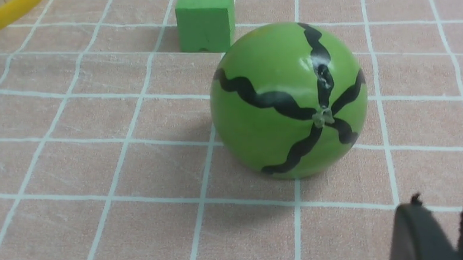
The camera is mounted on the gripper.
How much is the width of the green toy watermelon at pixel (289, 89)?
Looks like 7.1 cm.
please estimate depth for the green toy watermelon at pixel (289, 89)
About 22.8 cm from the camera.
